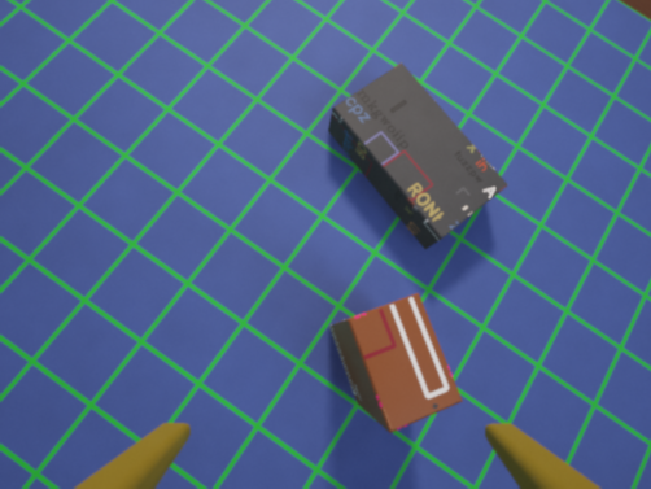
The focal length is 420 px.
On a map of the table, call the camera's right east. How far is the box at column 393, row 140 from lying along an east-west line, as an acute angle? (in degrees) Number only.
52
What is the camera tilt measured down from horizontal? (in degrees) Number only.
76
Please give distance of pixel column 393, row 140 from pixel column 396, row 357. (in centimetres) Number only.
12.9
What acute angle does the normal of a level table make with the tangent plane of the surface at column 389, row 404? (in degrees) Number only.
89
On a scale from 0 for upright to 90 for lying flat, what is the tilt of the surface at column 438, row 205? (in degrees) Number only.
90
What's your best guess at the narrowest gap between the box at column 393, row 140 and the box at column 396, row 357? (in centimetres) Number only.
4.6
